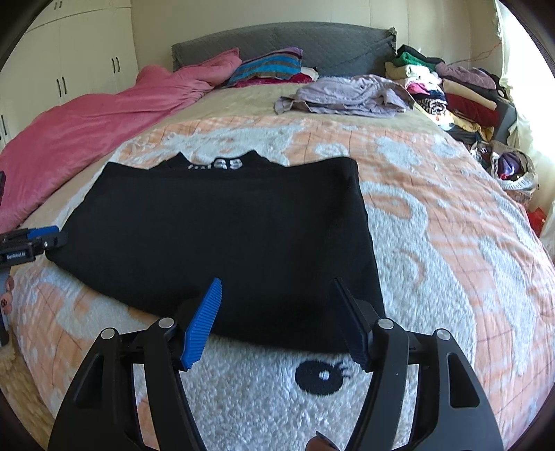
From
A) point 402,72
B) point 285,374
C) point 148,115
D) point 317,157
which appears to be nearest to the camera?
point 285,374

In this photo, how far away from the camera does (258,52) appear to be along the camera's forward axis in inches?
55.84

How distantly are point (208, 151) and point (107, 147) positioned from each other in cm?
55.6

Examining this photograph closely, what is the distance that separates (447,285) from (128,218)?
1.124 feet

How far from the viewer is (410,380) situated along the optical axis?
3.60 inches

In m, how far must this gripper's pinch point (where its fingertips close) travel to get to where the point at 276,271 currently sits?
0.03

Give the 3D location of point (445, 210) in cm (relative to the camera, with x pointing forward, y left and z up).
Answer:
(21.4, -22.3, 2.3)

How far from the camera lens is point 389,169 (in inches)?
11.51

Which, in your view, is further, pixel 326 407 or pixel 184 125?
pixel 184 125

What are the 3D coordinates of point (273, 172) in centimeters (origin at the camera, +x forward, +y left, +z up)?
(25.7, 0.3, 6.8)

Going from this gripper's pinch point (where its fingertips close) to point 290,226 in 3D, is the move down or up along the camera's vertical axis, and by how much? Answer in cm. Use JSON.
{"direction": "up", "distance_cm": 3.8}

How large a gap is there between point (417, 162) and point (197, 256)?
1.264 feet

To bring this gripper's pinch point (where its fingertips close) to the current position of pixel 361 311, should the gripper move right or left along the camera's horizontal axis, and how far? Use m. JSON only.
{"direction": "right", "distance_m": 0.036}

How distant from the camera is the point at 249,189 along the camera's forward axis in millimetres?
229

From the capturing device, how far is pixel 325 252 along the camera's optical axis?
0.526 feet

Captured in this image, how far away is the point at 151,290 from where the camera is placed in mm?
146

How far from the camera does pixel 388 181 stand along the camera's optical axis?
26.8cm

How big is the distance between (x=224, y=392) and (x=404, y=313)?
14.1cm

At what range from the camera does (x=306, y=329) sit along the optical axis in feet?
0.42

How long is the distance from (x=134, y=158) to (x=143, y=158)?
38 mm

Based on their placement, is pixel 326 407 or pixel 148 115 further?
pixel 148 115

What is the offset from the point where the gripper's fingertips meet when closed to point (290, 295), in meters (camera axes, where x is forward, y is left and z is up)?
(0.011, -0.008, -0.009)

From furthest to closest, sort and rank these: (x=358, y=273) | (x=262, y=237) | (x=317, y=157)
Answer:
(x=317, y=157) → (x=262, y=237) → (x=358, y=273)

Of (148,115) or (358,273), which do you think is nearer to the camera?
(358,273)

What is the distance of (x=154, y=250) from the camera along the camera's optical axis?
0.561 feet

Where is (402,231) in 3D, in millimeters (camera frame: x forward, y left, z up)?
(198, -135, -4)
